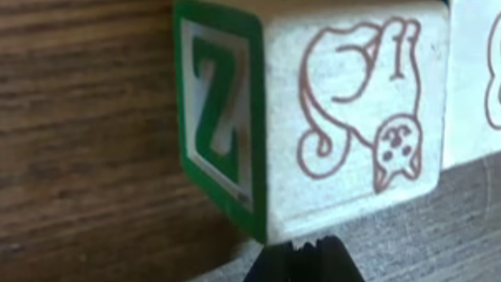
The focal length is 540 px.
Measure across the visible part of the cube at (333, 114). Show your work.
Real span: about 3.9 cm
Opposite edges: (179, 114), (442, 114)
Span in the image = 442 - 179 = 263 px
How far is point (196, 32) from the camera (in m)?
0.075
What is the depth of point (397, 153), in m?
0.074
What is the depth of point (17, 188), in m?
0.077
